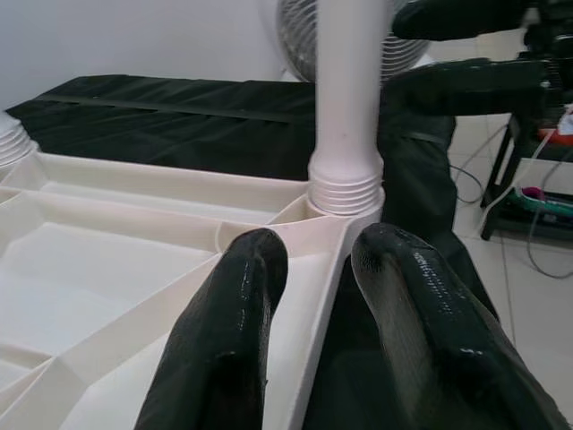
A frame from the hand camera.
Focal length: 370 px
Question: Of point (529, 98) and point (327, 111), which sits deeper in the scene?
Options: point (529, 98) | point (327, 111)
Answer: point (327, 111)

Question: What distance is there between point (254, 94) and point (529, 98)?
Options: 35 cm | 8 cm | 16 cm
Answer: 35 cm

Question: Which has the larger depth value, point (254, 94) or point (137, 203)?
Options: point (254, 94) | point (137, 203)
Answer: point (254, 94)

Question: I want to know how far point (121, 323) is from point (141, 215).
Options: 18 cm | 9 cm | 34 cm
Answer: 9 cm

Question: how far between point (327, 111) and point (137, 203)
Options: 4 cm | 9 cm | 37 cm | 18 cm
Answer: 18 cm

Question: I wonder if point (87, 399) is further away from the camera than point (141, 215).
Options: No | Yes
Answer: No

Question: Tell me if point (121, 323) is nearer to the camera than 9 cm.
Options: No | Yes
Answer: No

